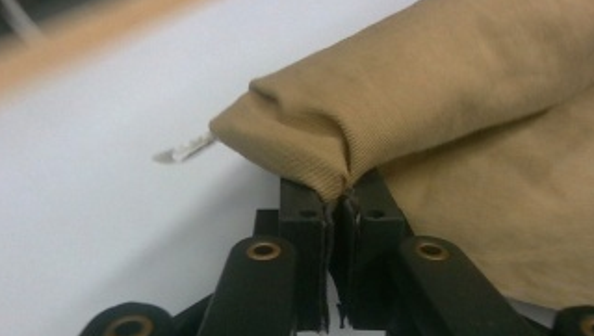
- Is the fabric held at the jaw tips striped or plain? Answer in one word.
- Plain
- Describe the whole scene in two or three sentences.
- A black two-jawed gripper is pinching a folded piece of tan fabric over a pale, smooth surface. A small whitish strip sticks out to the left of the fabric's folded corner. The background at the top left is blurry, with a light brown edge running across it.
- Camera distance of the cloth at (487, 71)? Use cm.
- It's about 14.3 cm away.
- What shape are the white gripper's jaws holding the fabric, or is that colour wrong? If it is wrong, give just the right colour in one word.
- Black
- Along the camera's depth axis, how much farther is the spot at (511, 38) than the spot at (258, 240)? Use cm.
- I'd say 7.2 cm.
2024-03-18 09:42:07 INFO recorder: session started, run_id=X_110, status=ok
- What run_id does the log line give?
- The run_id in the log line is X_110.
